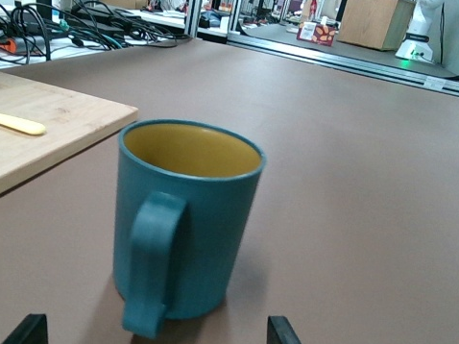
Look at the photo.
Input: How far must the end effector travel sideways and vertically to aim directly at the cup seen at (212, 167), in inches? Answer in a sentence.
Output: The offset is 1.2 inches to the right and 2.5 inches up.
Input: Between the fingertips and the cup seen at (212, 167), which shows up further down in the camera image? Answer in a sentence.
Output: In the camera image, the fingertips appear further down.
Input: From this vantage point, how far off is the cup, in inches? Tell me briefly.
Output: 9.6 inches, roughly.
